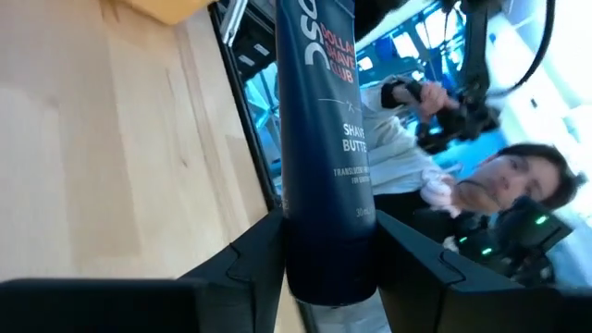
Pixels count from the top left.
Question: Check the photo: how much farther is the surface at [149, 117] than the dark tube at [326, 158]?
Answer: 215 mm

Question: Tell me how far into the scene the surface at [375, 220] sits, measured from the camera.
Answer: 93 mm

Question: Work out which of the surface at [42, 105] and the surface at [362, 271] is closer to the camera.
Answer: The surface at [362, 271]

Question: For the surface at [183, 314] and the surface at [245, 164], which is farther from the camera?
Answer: The surface at [245, 164]

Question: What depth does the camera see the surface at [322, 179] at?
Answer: 88 mm

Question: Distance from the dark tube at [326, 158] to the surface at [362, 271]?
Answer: 35 mm

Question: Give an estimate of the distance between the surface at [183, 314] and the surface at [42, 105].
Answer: 264 mm

